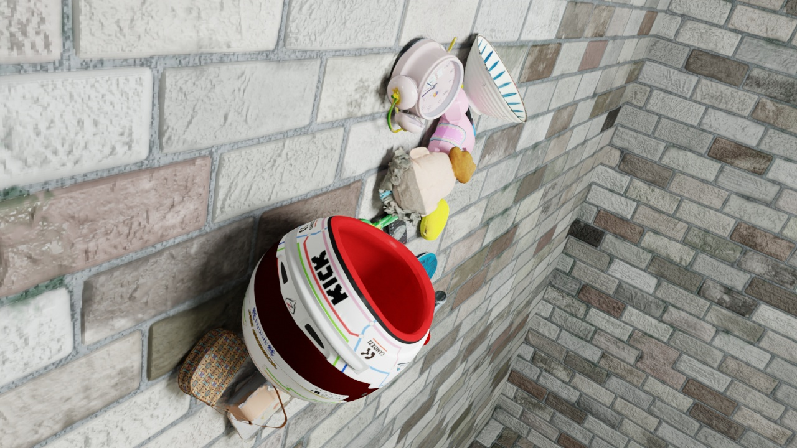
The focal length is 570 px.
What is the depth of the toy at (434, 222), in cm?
119.7
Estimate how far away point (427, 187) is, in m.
0.926
